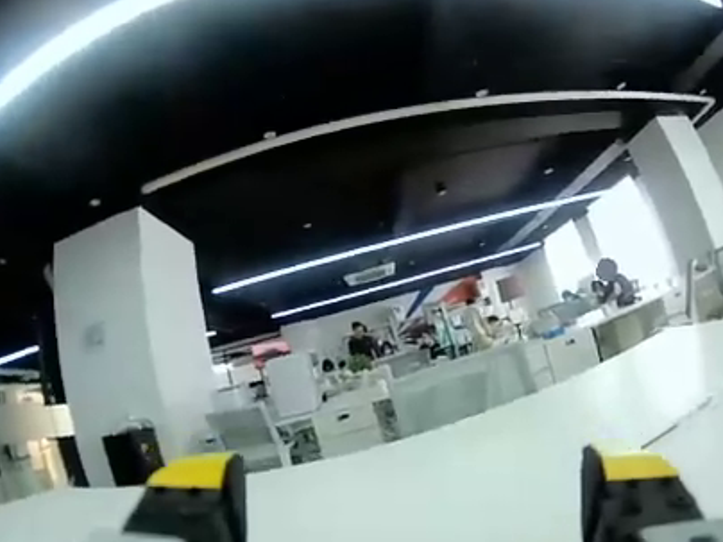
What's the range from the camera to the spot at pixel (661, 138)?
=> 328 cm.
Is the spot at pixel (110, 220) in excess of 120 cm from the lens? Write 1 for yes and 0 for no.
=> 1
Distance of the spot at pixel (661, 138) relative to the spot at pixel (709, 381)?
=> Straight line: 450 cm.
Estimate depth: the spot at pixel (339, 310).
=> 534 cm from the camera.
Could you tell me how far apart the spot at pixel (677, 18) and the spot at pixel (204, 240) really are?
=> ~528 cm
